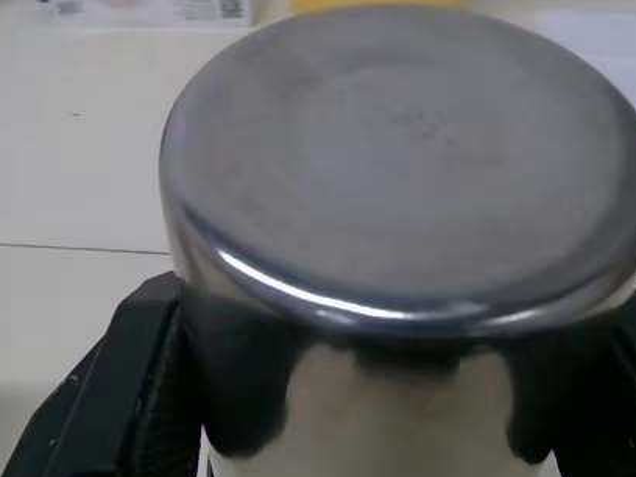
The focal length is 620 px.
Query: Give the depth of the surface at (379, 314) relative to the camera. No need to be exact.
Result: About 2 inches
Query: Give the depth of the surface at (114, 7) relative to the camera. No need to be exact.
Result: About 20 inches
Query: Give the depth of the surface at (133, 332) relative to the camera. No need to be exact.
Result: About 3 inches
